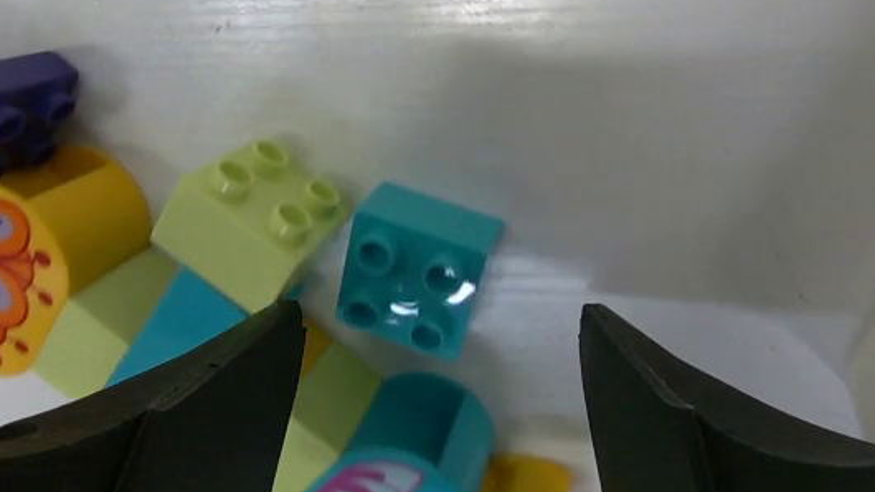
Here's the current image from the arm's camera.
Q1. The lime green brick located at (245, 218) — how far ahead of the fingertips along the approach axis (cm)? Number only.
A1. 1.2

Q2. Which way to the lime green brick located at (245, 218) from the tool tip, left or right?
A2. left

